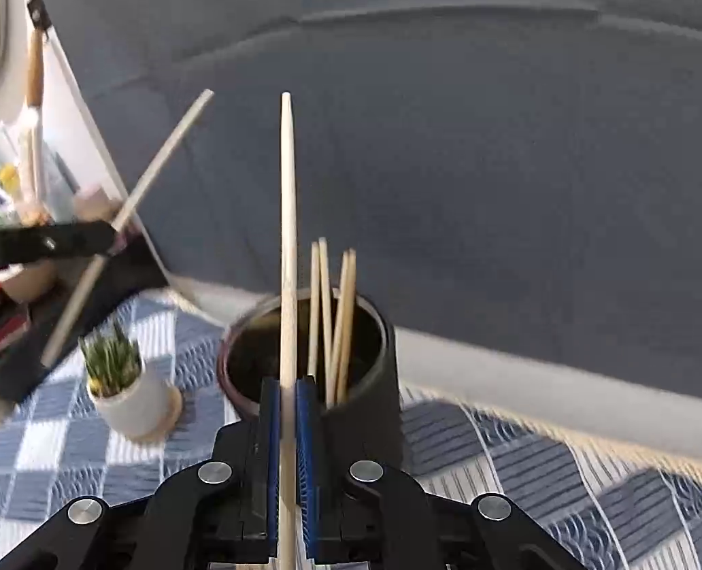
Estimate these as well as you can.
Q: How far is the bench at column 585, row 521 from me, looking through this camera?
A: 25.8 centimeters
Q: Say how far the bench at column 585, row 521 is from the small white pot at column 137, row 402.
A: 41.5 centimeters
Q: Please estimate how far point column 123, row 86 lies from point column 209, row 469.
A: 48.2 centimeters
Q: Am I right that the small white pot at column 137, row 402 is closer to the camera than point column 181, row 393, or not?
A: Yes
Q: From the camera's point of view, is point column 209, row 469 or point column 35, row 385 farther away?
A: Point column 35, row 385
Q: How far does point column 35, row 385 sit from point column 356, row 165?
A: 52.7 centimeters
